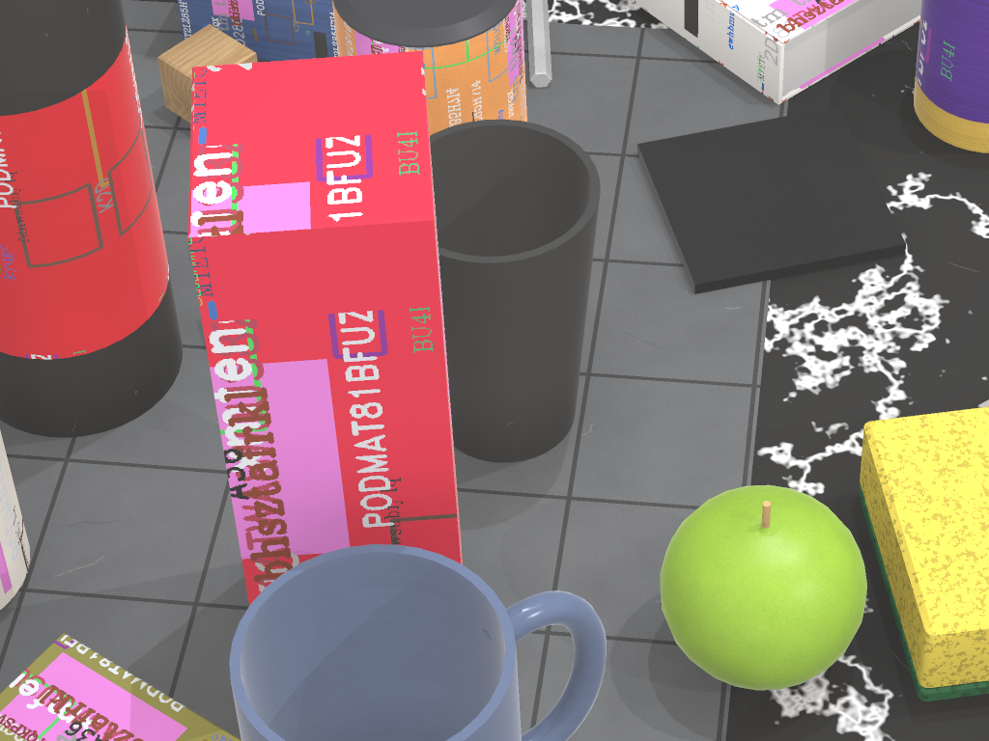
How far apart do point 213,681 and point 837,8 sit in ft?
1.237

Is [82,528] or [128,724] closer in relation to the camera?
[128,724]

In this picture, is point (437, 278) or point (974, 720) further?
point (974, 720)

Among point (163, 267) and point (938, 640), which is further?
point (163, 267)

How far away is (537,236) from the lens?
94.9cm

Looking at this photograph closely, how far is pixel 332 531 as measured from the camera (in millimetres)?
820

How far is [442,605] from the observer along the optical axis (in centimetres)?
80.6

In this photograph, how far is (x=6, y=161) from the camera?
2.899ft

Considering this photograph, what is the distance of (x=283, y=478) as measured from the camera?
802mm

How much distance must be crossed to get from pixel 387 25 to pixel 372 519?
20.2 centimetres

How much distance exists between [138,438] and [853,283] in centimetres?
26.7

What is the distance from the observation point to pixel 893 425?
0.916 metres

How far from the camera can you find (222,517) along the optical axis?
3.112ft

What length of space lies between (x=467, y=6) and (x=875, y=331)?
19.2 centimetres

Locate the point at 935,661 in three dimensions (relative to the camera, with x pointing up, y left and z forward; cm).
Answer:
(-9.2, -13.9, 86.7)

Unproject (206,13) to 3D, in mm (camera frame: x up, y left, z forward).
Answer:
(144, 116, 1109)

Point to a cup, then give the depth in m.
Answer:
(516, 296), 0.891 m

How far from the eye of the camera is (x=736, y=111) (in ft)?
3.560
